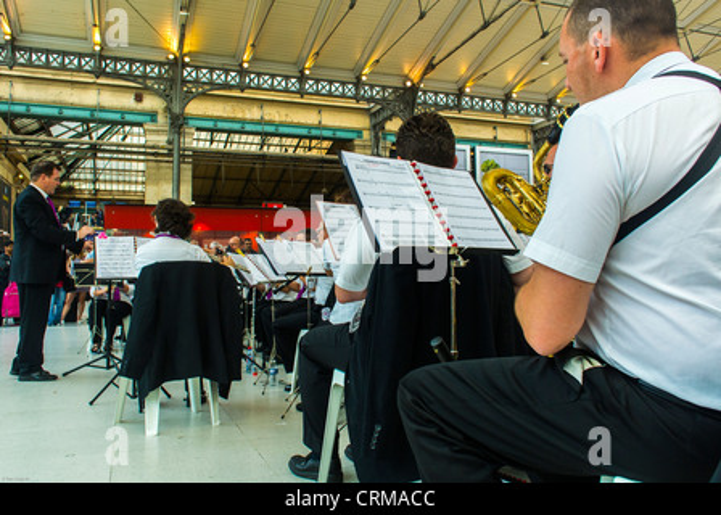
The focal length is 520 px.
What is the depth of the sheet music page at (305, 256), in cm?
380.3
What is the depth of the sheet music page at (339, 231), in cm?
282.0
